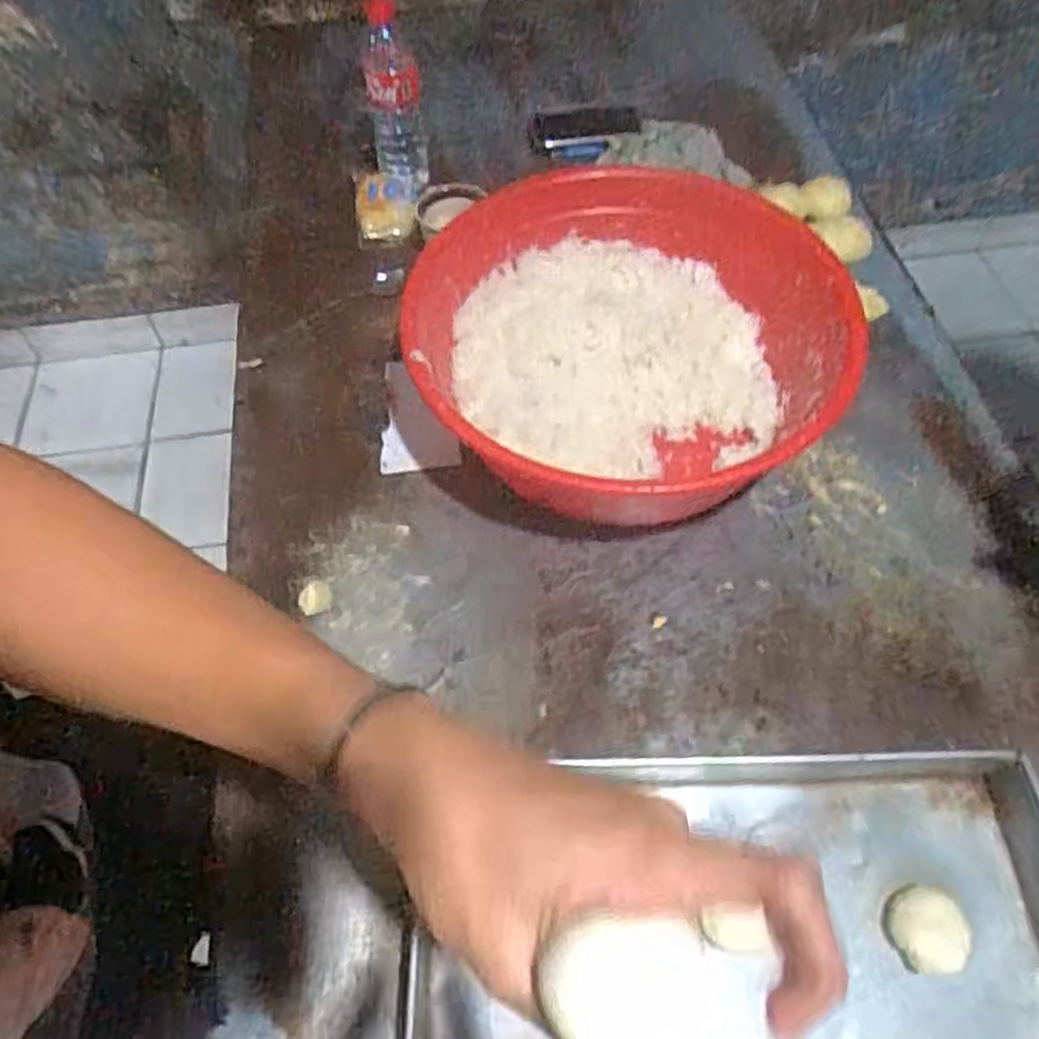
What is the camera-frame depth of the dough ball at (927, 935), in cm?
58.9
